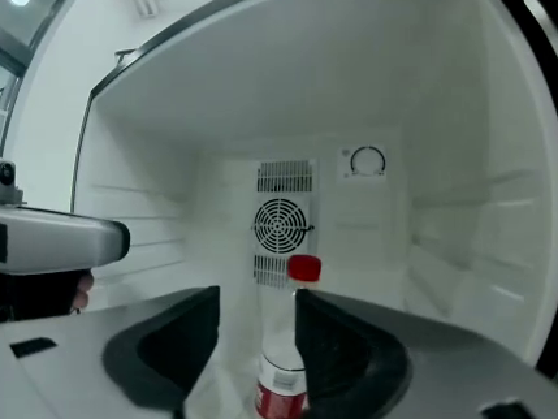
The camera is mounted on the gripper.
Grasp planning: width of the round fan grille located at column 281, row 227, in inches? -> 3.2in.
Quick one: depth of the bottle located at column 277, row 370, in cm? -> 26.2cm.
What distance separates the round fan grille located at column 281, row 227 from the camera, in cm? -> 28.0cm.
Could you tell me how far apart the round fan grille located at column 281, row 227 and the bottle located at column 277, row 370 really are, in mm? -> 253mm.
